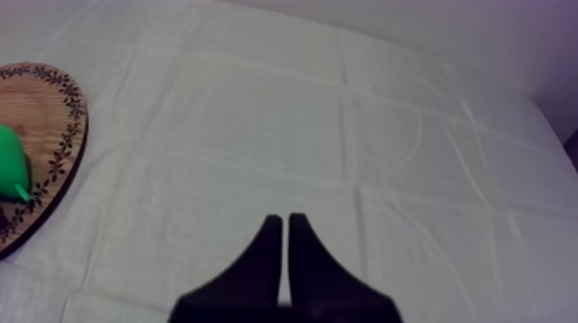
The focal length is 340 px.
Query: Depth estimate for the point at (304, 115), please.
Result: 41.3 cm
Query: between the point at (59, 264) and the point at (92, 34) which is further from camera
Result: the point at (92, 34)
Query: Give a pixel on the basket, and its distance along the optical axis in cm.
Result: no basket in view
